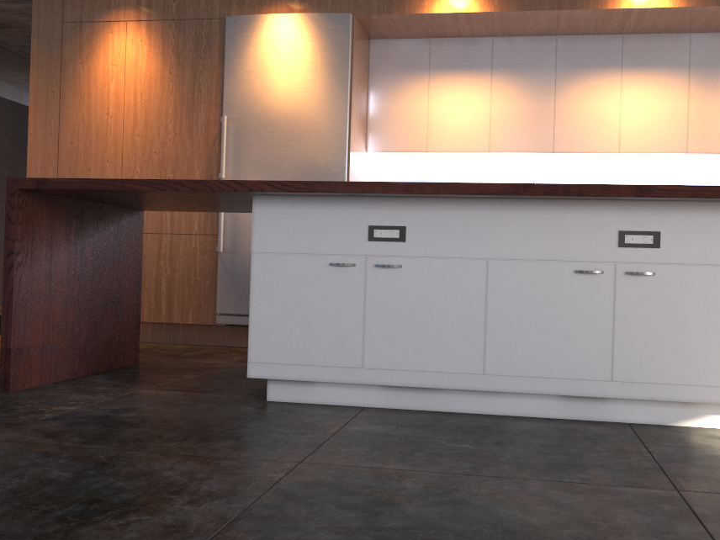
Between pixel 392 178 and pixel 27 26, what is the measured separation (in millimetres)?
3674

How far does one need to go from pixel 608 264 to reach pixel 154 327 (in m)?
3.81

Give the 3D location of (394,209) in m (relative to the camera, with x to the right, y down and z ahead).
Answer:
(0.15, -0.26, 3.17)

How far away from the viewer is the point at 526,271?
3.05 m

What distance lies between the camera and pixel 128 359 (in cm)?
440

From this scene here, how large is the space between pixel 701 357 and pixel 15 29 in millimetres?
6639

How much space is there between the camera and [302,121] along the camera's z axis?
539 centimetres

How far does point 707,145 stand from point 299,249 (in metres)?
3.63

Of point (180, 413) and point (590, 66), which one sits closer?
point (180, 413)

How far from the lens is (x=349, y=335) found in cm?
320

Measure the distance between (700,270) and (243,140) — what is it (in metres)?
3.53

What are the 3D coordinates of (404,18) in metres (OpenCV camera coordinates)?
(0.32, -1.83, 5.41)

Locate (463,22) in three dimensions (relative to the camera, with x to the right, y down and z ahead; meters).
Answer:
(0.76, -1.81, 5.42)

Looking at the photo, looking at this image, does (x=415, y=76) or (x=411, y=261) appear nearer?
(x=411, y=261)

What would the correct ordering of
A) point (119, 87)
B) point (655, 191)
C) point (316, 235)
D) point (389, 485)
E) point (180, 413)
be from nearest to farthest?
1. point (389, 485)
2. point (655, 191)
3. point (180, 413)
4. point (316, 235)
5. point (119, 87)

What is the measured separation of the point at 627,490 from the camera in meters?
2.04

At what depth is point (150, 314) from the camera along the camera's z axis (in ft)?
18.7

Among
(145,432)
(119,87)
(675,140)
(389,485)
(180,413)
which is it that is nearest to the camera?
(389,485)

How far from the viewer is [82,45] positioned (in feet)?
19.1

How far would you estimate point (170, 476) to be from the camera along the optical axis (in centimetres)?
211

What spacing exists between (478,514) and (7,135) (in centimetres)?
691

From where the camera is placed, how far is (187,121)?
5.65m

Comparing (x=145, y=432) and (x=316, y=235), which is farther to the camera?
(x=316, y=235)
